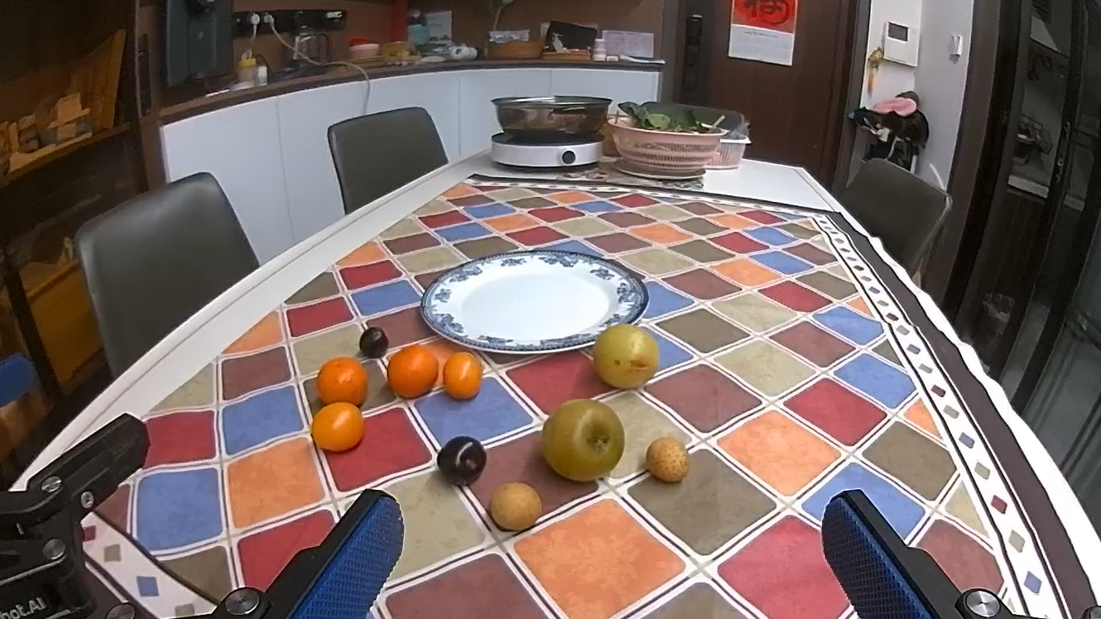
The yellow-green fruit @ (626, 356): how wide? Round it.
0.05 m
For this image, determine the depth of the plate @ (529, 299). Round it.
0.50 m
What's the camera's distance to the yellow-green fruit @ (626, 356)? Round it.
0.36 m
